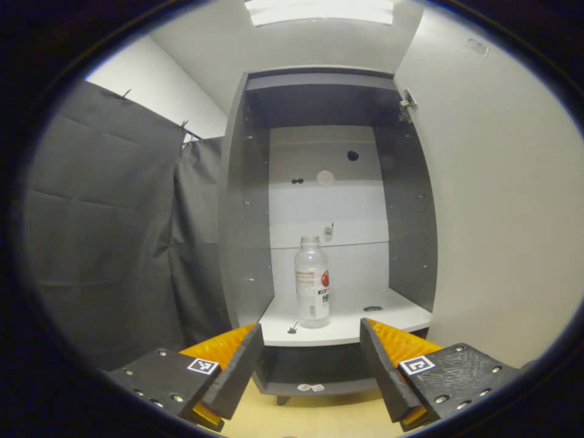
Q1. How far does the camera sit from the point at x=385, y=233?
Options: 0.29 metres | 0.55 metres
A1. 0.29 metres

Q2. How much farther than the point at x=423, y=172 is the point at x=289, y=280 from the camera?
Options: 0.06 metres | 0.13 metres
A2. 0.13 metres

Q3. What distance is there between the point at x=381, y=83 and the point at x=385, y=233?
Options: 0.08 metres | 0.26 metres | 0.47 metres | 0.15 metres
A3. 0.26 metres

Q4. I'd like the distance from the camera to the point at x=381, y=83.
Options: 0.24 metres | 0.17 metres
A4. 0.17 metres

Q5. What's nearer the camera in this picture, the point at x=317, y=199 or the point at x=247, y=316?
Options: the point at x=317, y=199 | the point at x=247, y=316
A5. the point at x=247, y=316

Q6. In this photo, does the point at x=285, y=291 lie less than 0.4 metres from the point the shot was taken from?
Options: No | Yes
A6. Yes

Q7. Using depth, how far is the point at x=423, y=172 from the point at x=317, y=199?
Options: 0.36 metres | 0.09 metres | 0.18 metres | 0.72 metres
A7. 0.18 metres

